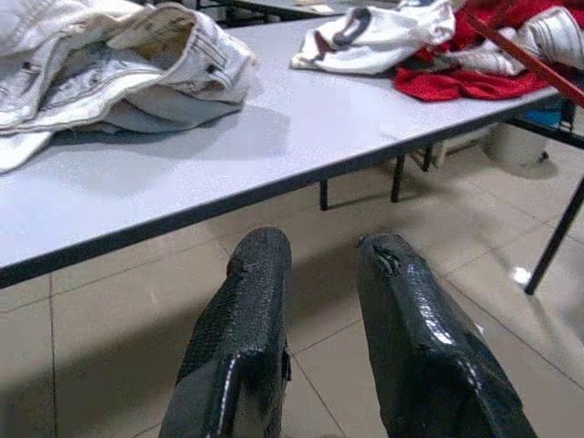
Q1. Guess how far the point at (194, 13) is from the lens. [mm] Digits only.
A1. 312

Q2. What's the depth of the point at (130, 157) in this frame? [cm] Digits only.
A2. 35.2

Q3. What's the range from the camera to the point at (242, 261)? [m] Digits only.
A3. 0.078

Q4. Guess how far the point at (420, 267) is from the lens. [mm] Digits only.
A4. 74

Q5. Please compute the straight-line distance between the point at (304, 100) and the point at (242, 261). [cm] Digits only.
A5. 43.1

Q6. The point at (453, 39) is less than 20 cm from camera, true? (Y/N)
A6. N

